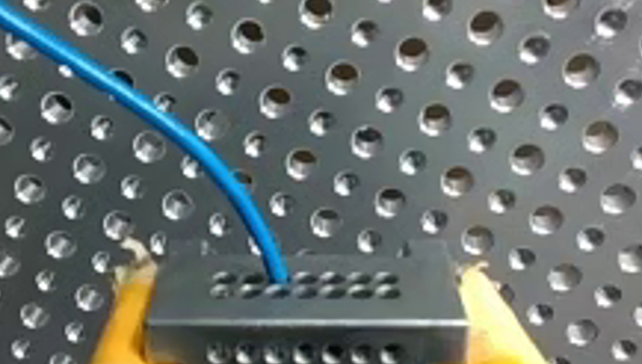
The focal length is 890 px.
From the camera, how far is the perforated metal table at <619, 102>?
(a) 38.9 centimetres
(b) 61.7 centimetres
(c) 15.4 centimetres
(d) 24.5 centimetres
d

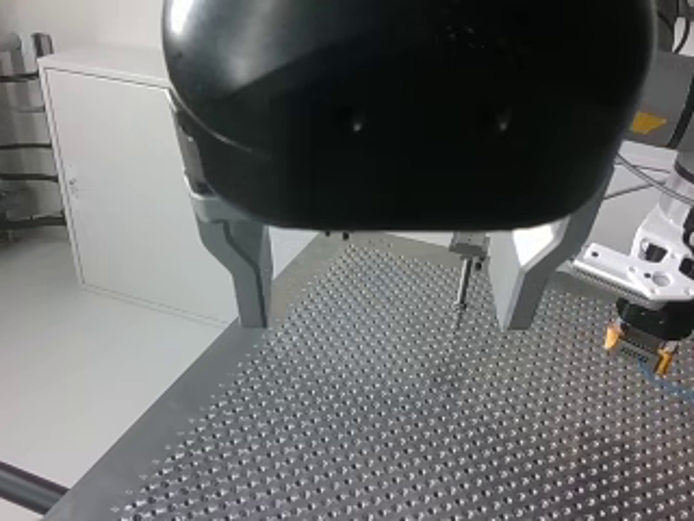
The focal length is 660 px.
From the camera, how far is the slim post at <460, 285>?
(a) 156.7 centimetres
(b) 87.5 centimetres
b

